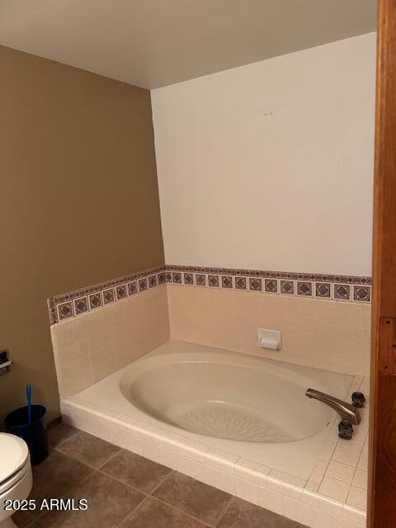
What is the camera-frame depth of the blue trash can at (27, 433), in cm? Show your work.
Edges: (32, 404), (32, 465)
Real span parallel to the image plane ≈ 30.1 cm
Span in pixels = 465 - 404 = 61 px
Focal length ≈ 370 px
Depth = focal length × real span / span in pixels = 370 × 30.1 / 61 = 182.6 cm
